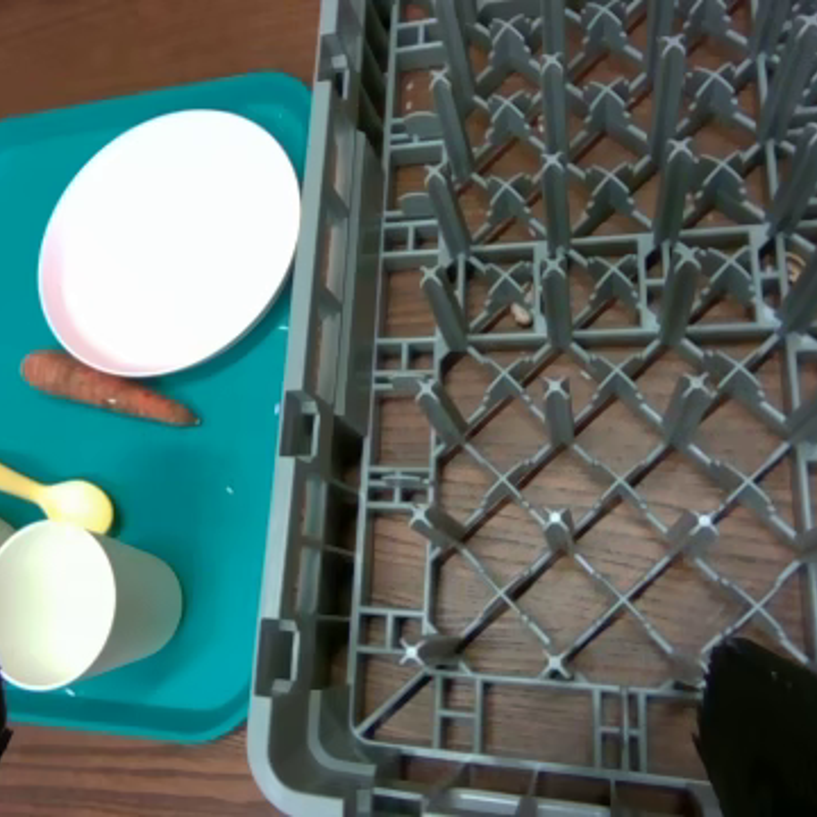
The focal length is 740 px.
Query: Would lifting the cup straight up in the picture leave it on the left side of the image?
Result: Yes.
Query: If a printed copy of the photo were rotated by 180 degrees once, where would the cup be, right or left?
Result: Right.
